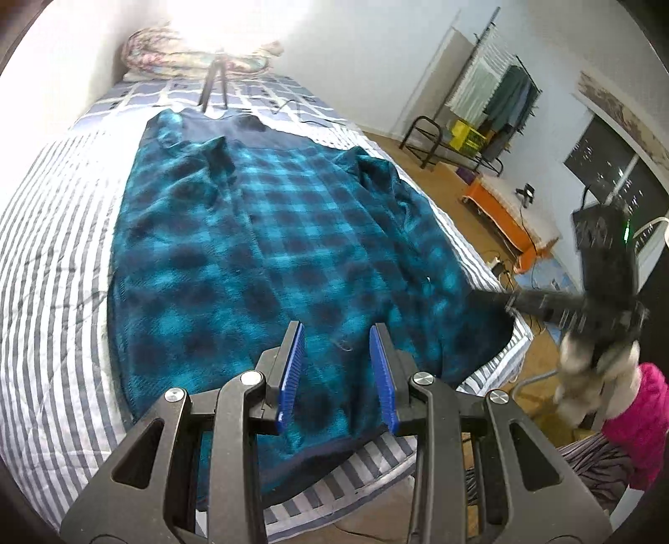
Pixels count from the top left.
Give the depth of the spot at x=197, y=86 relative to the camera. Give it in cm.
Approximately 68.9 cm.
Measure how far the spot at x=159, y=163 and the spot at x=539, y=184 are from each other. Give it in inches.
~147.1 in
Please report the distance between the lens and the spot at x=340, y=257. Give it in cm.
That's 33.3 cm.
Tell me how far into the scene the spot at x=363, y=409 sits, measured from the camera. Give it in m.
I'd say 0.209 m.
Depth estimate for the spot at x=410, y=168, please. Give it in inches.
Its depth is about 71.0 in.
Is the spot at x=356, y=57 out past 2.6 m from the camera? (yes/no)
No
